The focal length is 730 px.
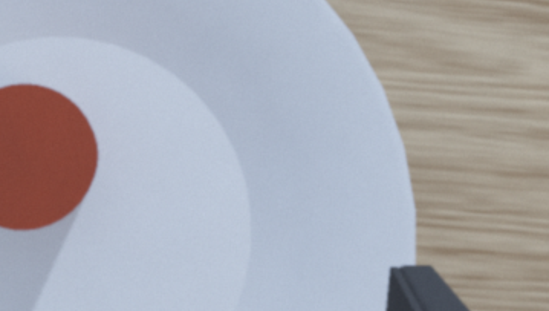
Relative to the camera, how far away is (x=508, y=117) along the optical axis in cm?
24.8

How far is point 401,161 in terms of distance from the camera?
215 mm

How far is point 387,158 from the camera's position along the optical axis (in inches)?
8.48

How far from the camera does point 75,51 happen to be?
8.34 inches

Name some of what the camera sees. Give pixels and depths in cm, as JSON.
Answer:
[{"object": "plate", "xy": [106, 304], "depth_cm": 21.5}, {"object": "cylinder", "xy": [23, 157], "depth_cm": 17.6}]
